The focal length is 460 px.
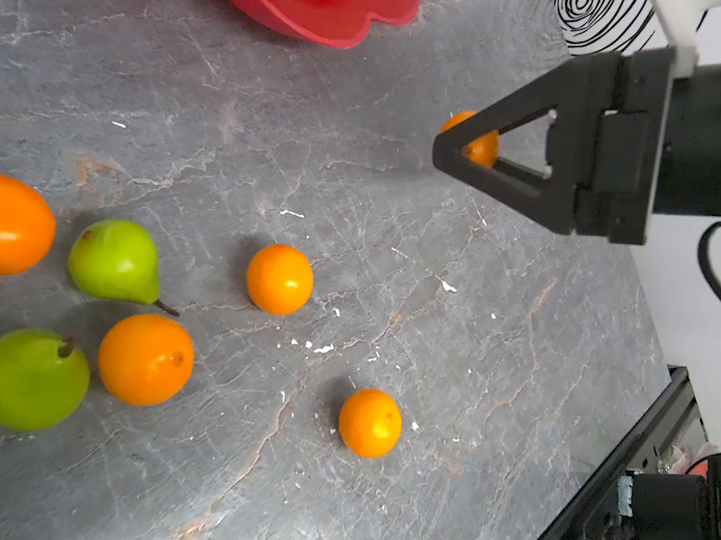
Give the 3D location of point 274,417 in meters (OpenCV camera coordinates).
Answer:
(-0.042, 0.068, 0.218)

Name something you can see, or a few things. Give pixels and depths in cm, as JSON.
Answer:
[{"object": "red scalloped fruit bowl", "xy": [348, 6], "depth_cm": 29.8}]

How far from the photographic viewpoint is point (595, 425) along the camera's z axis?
0.428 metres

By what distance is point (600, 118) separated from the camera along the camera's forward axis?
0.181 meters

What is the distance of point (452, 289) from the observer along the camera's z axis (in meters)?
0.338

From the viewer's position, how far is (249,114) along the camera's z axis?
25.9 centimetres

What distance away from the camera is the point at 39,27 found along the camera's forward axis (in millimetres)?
200

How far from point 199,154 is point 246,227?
4.0 centimetres

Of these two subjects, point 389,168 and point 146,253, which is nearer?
point 146,253

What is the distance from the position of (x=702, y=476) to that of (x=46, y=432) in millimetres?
476

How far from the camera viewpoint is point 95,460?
6.60 inches

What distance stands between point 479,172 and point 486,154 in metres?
0.018

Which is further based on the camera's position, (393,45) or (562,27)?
(562,27)

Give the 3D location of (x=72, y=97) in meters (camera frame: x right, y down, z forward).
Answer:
(-0.123, -0.068, 0.200)

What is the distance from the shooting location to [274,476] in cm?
21.0

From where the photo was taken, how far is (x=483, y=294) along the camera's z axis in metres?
0.363

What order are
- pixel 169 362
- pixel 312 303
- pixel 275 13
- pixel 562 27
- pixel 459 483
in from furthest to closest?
pixel 562 27 → pixel 459 483 → pixel 312 303 → pixel 275 13 → pixel 169 362

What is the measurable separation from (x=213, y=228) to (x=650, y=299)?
0.658 meters
